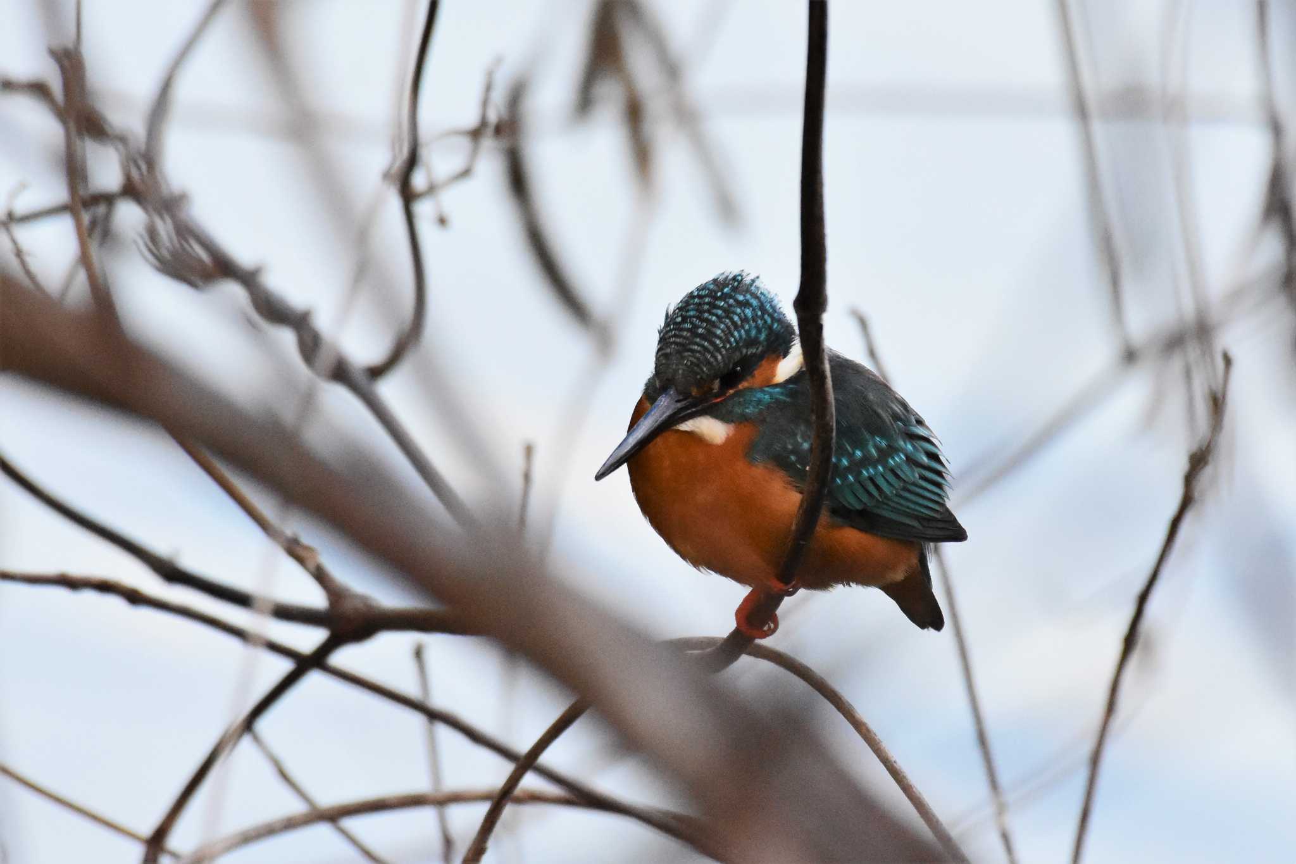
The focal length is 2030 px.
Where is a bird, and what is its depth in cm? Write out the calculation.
Location: (761, 460)
Opposite edges: (657, 354), (942, 616)
Size in the image = √((942 - 657)² + (616 - 354)²) = 387 px
Physical size ≈ 9.7 cm
Distance from the camera = focal length × physical size / size in the image = 2030 × 9.7 / 387 = 50.9 cm
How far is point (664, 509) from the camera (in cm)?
51.1
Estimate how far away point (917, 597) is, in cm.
57.4
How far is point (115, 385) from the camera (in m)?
0.247
